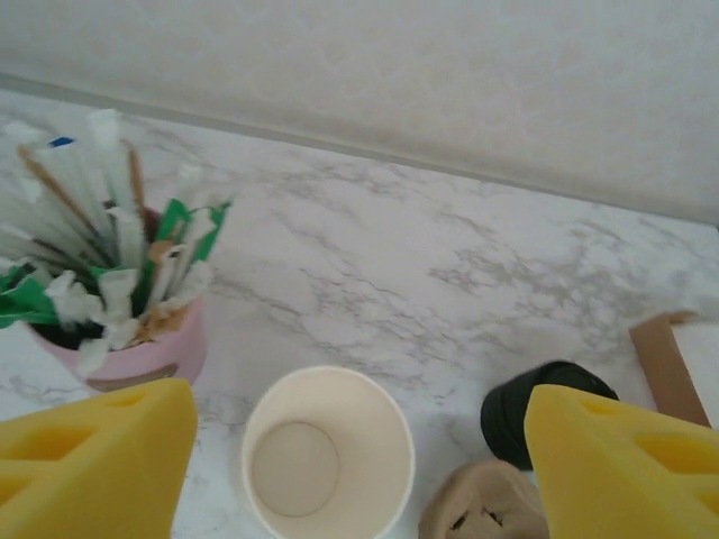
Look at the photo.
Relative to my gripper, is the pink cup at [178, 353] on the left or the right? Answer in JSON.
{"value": "left"}

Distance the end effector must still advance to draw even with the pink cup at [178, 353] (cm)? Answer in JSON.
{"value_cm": 16.2}

